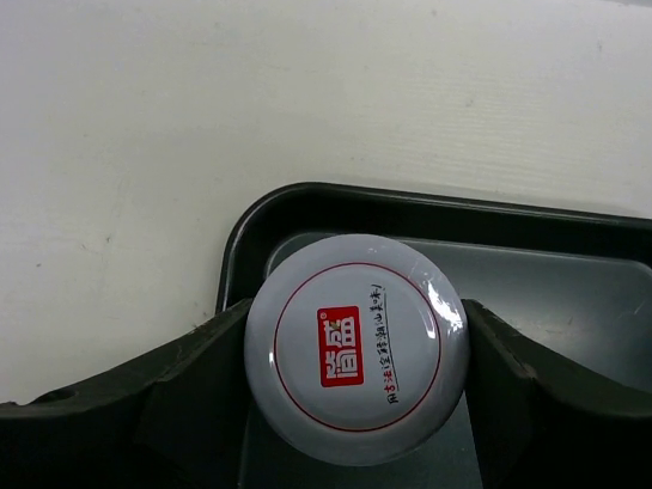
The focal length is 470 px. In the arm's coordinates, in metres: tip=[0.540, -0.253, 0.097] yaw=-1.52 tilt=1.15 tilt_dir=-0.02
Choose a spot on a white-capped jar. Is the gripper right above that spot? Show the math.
White-capped jar: at (355, 346)
Where the gripper would land: (359, 310)
Error right in the picture ≈ -0.005 m
Error up in the picture ≈ -0.014 m
Picture right, in the arm's axes = (cos(yaw), sin(yaw)) = (cos(-1.52), sin(-1.52)) = (0.051, -0.999)
Picture up, in the arm's axes = (-sin(yaw), cos(yaw)) = (0.999, 0.051)
Move = error right · picture right + error up · picture up = -0.005 · (0.051, -0.999) + (-0.014) · (0.999, 0.051) = (-0.014, 0.004) m
New position = tip + move = (0.540, -0.253) + (-0.014, 0.004) = (0.526, -0.249) m
Length of the move = √((-0.014)² + 0.004²) = 0.015 m
Lined up (within 0.02 m)? 0.015 < 0.02, so yes
